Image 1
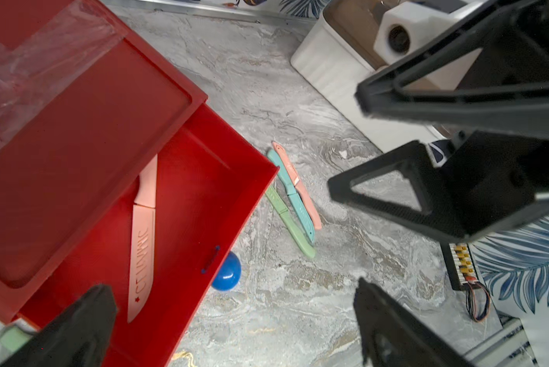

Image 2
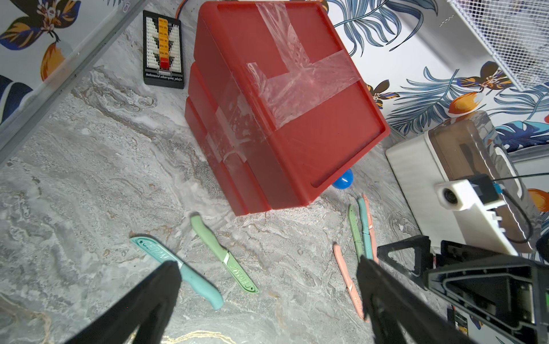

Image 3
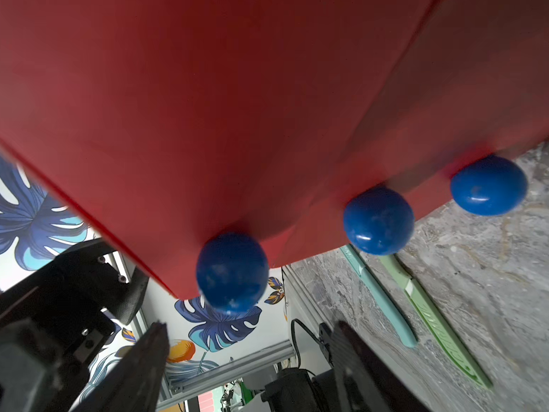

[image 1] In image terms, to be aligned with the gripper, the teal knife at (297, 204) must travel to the left.
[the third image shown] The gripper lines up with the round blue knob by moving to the right.
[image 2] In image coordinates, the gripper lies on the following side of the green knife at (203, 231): right.
